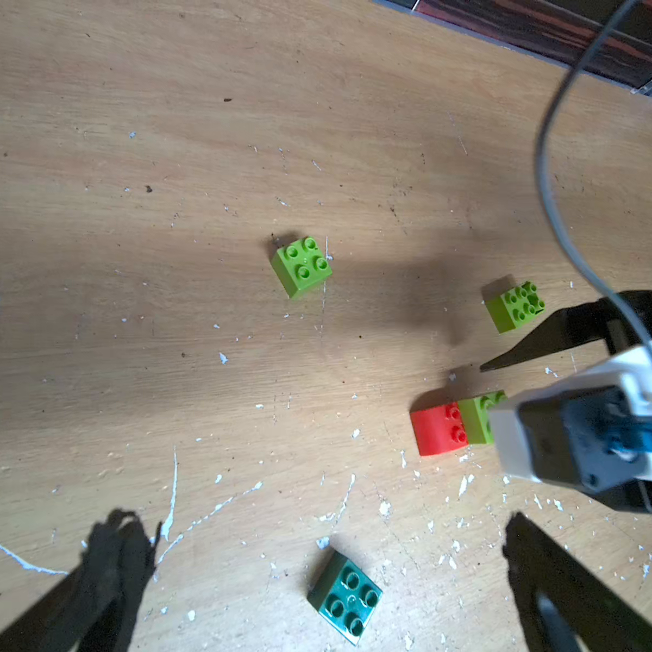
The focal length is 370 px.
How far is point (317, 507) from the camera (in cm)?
24.7
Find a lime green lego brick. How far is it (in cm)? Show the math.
Position in the image: (299, 263)
Endpoints: (279, 278), (323, 252)
Apparent span = sqrt((323 - 279)^2 + (278 - 252)^2) = 51 px
True span: about 3.7 cm
Distance from the camera = focal length * true span / apparent span = 370 * 3.7 / 51 = 26.8 cm
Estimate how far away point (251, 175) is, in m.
0.291
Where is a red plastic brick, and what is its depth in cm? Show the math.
Position in the image: (440, 433)
Endpoints: (416, 435), (463, 423)
Apparent span = sqrt((463 - 416)^2 + (435 - 423)^2) = 49 px
True span: about 3.6 cm
Distance from the camera = focal length * true span / apparent span = 370 * 3.6 / 49 = 27.2 cm
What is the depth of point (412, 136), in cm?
37.2
